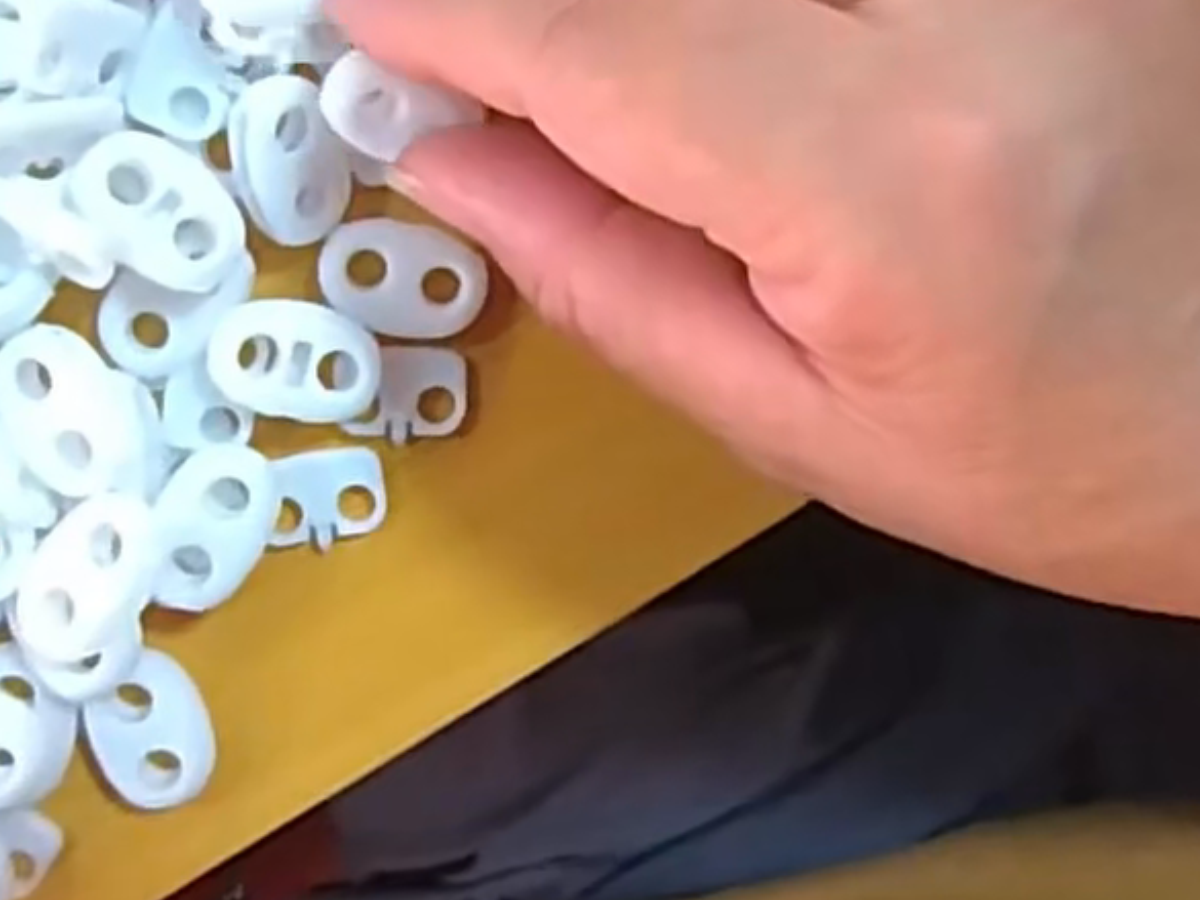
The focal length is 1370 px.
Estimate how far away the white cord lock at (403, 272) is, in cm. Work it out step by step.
Opposite edges: (317, 279), (489, 279)
Real size ≈ 2.3 cm
Size in the image = 489 - 317 = 172 px
Depth = focal length × real size / size in the image = 1370 × 2.3 / 172 = 18.3 cm
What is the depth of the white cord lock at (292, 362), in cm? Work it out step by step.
Opposite edges: (206, 362), (380, 362)
Real size ≈ 2.3 cm
Size in the image = 380 - 206 = 174 px
Depth = focal length × real size / size in the image = 1370 × 2.3 / 174 = 18.1 cm
